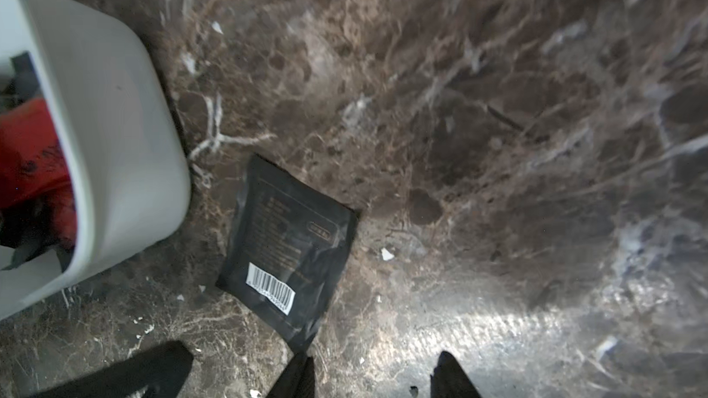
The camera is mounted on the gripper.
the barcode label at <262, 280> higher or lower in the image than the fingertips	Higher
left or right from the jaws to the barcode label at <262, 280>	Left
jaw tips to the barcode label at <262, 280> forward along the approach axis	7.7 centimetres
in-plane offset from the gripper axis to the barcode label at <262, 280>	6.7 centimetres left / 3.6 centimetres down
